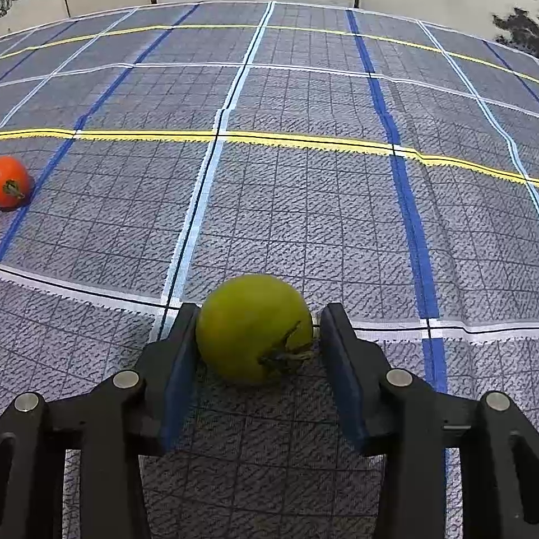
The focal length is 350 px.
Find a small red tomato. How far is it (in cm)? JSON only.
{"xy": [9, 185], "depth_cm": 15.4}
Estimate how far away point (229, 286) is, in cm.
10.6
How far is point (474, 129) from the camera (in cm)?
21.5
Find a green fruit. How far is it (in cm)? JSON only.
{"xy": [255, 324], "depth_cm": 9.7}
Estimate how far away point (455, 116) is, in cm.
22.4
